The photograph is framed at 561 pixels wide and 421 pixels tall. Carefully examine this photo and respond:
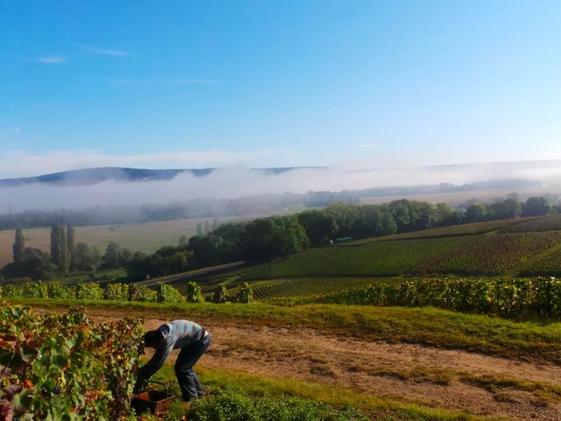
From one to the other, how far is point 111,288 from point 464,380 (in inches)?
972

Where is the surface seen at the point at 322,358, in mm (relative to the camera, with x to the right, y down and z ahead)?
(1091, 3831, 11822)

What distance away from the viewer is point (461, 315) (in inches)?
583

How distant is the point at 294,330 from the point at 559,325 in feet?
25.9

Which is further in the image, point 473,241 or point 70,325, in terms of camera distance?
point 473,241

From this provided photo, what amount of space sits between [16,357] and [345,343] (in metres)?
10.2

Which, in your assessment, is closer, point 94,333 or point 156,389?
point 94,333

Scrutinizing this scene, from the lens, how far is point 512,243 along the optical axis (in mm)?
68715

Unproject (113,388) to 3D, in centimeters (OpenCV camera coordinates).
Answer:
(-230, 245, 628)

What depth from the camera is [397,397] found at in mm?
9153

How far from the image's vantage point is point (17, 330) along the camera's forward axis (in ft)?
17.3

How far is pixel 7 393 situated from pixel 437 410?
7.03m

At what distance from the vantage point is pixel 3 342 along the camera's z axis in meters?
4.27

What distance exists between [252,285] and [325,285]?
13.6m

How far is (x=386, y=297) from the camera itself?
2100cm

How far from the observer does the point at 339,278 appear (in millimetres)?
68833

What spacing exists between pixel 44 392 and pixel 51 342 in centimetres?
45

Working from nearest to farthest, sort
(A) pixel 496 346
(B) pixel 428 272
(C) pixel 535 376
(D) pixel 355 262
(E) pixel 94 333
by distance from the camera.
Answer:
(E) pixel 94 333 < (C) pixel 535 376 < (A) pixel 496 346 < (B) pixel 428 272 < (D) pixel 355 262

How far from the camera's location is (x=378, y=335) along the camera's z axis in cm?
1366

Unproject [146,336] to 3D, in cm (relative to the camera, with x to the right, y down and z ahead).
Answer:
(-215, 202, 731)

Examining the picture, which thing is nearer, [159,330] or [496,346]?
[159,330]

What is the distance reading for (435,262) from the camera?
2699 inches

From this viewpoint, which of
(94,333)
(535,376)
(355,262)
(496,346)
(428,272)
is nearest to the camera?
(94,333)
